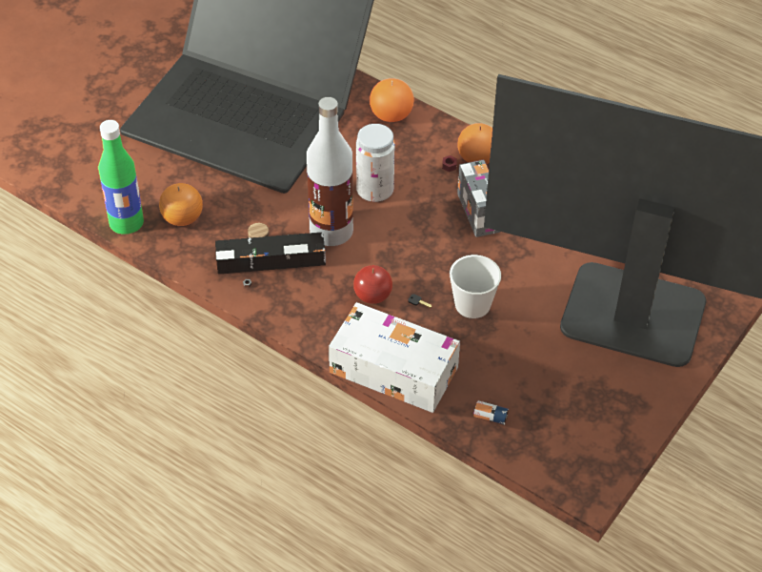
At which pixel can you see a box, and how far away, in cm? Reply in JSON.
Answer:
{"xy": [474, 194], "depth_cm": 258.5}

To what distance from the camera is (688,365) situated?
245.0 cm

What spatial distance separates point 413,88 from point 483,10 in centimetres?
35.0

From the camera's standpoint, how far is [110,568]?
9.455 ft

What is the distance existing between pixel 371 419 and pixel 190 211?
2.371ft

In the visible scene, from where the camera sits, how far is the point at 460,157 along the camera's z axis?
2750 millimetres

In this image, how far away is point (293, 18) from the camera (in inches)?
110.65

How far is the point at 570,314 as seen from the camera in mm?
2505

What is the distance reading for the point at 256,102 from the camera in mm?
2822

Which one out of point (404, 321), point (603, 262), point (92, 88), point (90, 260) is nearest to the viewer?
point (404, 321)

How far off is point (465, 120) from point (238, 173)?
1.094 metres

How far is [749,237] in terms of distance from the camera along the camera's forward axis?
229.1 cm

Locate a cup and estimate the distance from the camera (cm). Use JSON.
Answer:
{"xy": [474, 284], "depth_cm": 253.3}

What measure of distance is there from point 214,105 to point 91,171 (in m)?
0.266

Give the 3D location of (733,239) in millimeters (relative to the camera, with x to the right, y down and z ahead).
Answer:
(540, -71, 2304)

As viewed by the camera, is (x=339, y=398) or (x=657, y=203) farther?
(x=339, y=398)

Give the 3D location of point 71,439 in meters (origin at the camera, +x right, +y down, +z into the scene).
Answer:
(-0.631, 0.312, 3.072)

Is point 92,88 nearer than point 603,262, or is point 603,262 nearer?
point 603,262

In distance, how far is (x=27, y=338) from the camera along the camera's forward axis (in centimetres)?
323.6
